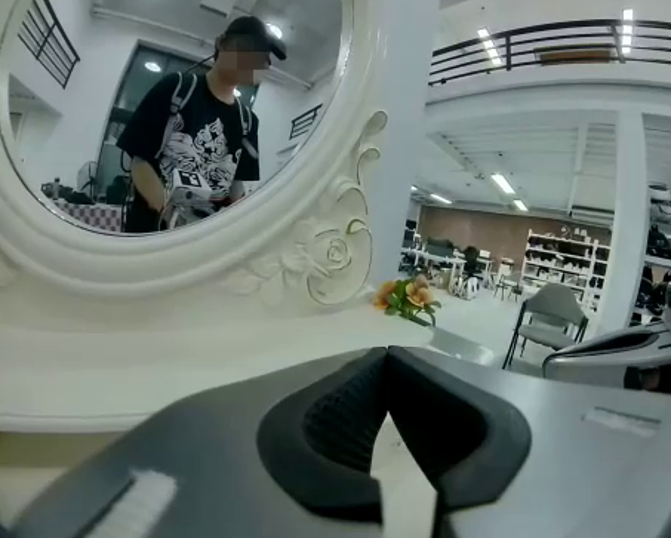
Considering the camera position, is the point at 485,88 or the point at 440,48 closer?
the point at 485,88

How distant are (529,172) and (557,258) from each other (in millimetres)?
2451

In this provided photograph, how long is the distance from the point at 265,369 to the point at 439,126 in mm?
2996

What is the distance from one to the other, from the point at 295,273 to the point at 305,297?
3.8 centimetres

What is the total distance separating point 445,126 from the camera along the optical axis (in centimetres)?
215.5

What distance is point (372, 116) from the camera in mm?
273

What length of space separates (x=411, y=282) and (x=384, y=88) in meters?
0.358

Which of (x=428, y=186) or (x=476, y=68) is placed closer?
(x=476, y=68)

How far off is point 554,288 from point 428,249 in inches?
136.28

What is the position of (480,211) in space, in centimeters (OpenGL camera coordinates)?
(318.4, 124.7, -414.6)

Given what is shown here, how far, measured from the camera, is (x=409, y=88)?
350 millimetres

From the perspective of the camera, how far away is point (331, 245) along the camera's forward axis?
0.295 meters

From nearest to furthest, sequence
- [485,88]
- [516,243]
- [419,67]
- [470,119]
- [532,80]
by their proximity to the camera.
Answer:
1. [419,67]
2. [532,80]
3. [485,88]
4. [470,119]
5. [516,243]

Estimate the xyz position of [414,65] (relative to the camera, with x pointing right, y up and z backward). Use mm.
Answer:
(144, 429, -338)

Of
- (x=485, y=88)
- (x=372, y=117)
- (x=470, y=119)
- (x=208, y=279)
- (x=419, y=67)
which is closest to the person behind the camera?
(x=208, y=279)

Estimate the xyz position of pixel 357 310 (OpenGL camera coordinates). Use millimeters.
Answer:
(35, -68, -368)

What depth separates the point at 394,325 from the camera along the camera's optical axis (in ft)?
1.077

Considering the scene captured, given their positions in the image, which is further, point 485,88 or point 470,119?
point 470,119

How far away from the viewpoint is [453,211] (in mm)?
4505

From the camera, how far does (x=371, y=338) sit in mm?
287

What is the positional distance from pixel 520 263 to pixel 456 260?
4.693 feet

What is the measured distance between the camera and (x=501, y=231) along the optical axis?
12.844ft

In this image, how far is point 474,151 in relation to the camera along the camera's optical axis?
282.5cm
